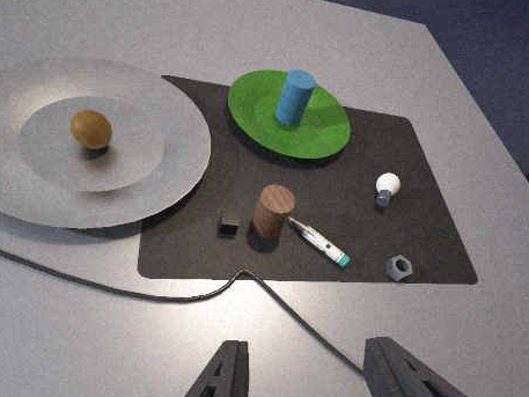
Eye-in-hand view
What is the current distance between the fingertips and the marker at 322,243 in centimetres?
30.0 centimeters
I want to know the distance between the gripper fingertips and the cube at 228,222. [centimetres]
27.9 centimeters
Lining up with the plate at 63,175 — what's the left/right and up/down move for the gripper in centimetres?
Left by 21.9 centimeters / up by 1.1 centimeters
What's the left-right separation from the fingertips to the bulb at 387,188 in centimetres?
Right by 15.3 centimeters
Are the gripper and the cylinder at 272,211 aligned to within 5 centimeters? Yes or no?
Yes
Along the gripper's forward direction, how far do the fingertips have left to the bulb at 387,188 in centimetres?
36.4 centimeters
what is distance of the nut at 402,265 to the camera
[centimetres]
40.1 centimeters
